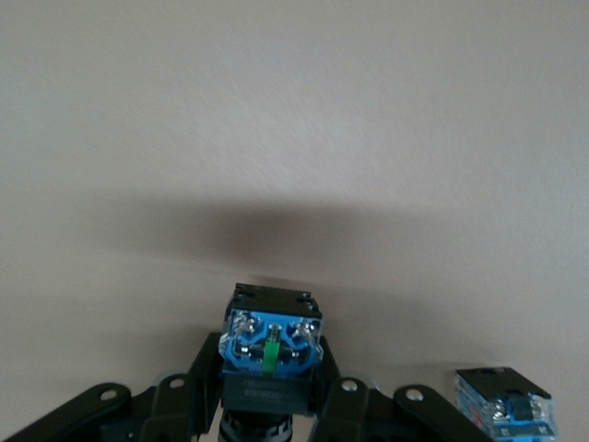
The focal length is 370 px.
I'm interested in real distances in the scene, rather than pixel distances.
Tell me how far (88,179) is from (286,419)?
0.482ft

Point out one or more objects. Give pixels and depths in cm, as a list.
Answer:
- button (272,350): 12.7 cm

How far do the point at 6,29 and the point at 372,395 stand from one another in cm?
22.9

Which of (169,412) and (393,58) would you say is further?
(393,58)

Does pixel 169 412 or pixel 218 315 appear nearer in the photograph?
pixel 169 412

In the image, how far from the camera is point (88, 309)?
190mm

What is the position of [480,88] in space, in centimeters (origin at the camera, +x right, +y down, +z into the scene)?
(9.2, -6.6, 17.9)

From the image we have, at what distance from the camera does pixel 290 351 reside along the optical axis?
12.9 centimetres

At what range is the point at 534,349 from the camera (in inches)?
7.64

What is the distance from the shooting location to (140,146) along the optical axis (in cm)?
18.1

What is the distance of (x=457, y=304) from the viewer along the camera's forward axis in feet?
0.627

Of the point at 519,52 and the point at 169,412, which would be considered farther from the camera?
the point at 519,52

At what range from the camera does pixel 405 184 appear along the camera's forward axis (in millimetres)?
184

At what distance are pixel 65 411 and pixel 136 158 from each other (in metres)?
0.117

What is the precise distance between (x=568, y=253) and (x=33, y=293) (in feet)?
0.921

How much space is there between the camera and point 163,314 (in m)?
0.190

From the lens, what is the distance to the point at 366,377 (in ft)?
0.586

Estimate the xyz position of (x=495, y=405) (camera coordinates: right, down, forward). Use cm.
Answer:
(9.3, 8.5, 16.6)
